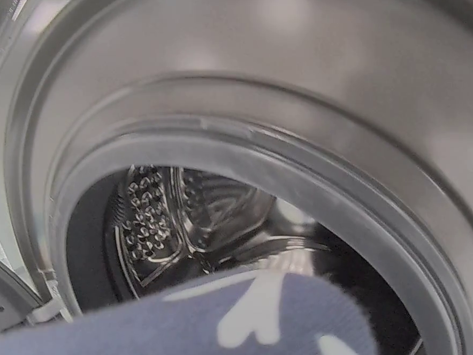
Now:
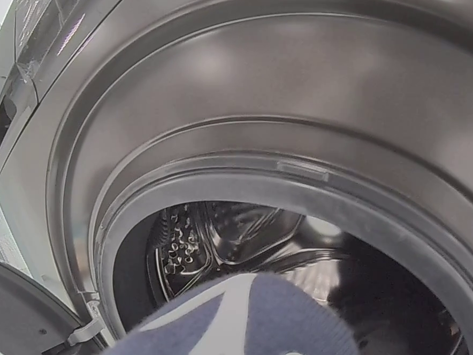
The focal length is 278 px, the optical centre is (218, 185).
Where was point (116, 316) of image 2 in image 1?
[72, 296]
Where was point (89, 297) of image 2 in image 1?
[49, 276]
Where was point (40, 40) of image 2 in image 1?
[3, 13]
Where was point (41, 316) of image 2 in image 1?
out of view
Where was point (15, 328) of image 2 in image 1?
out of view
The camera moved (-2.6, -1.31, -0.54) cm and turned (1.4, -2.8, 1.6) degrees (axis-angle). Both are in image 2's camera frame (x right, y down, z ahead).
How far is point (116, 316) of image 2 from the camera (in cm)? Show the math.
Same point in image 1: (72, 296)
Lens distortion: too large to triangulate
Depth ≈ 24.9 cm
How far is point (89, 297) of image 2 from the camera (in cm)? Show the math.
Same point in image 1: (49, 276)
Lens distortion: too large to triangulate
Depth ≈ 28.5 cm
